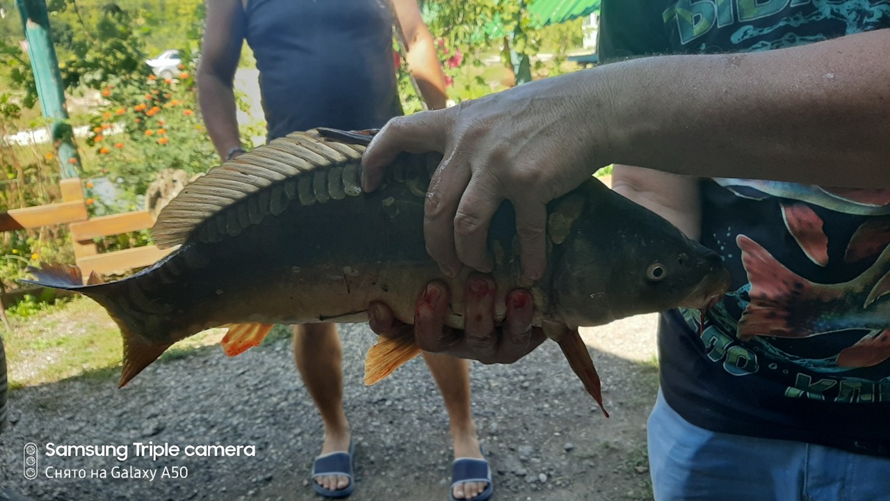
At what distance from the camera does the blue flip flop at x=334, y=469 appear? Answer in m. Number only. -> 2.45
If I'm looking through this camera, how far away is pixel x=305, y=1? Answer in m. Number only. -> 2.19
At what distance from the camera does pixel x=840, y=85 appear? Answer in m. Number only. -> 1.03
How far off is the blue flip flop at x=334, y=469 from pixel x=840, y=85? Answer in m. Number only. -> 1.80
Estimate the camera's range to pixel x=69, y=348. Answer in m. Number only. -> 3.43
